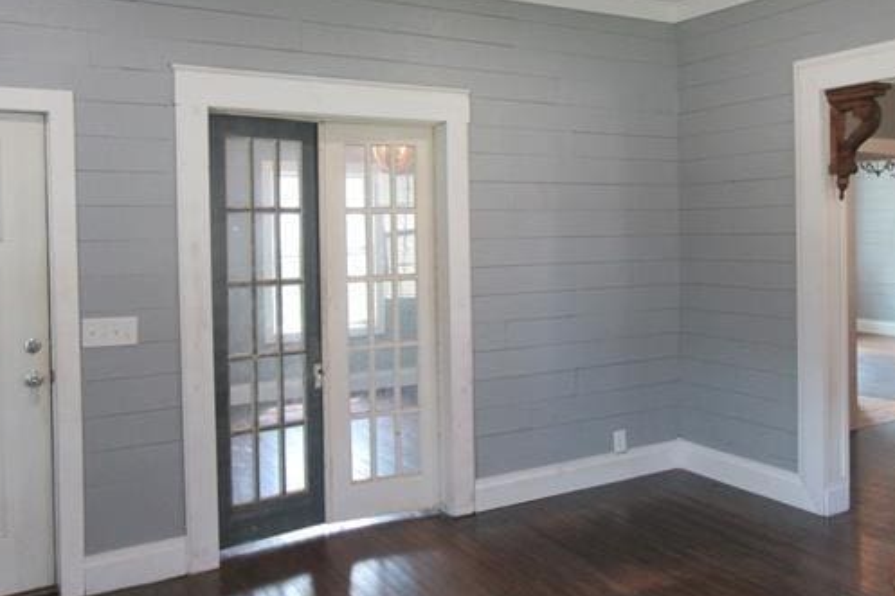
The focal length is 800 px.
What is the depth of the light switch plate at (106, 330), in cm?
337.7
